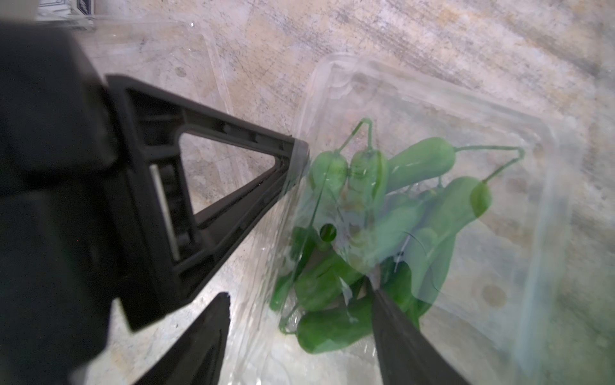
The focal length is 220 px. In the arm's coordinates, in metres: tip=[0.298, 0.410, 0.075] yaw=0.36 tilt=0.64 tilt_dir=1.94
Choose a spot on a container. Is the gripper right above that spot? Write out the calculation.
Container: at (483, 324)
Spot straight below the gripper: (301, 275)
Offset right in the picture ~ 0.130 m
Offset up in the picture ~ -0.031 m
Picture right, in the arm's axes = (cos(yaw), sin(yaw)) = (cos(0.36), sin(0.36)) = (0.936, 0.352)
Picture up, in the arm's axes = (-sin(yaw), cos(yaw)) = (-0.352, 0.936)
Move = offset right * picture right + offset up * picture up = 0.130 * (0.936, 0.352) + (-0.031) * (-0.352, 0.936) = (0.133, 0.017) m
Goal = tip + move = (0.298, 0.410) + (0.133, 0.017) = (0.431, 0.427) m
Distance to move = sqrt(0.133**2 + 0.017**2) = 0.134 m
Lined up (within 0.02 m)? 0.134 >= 0.02, so no
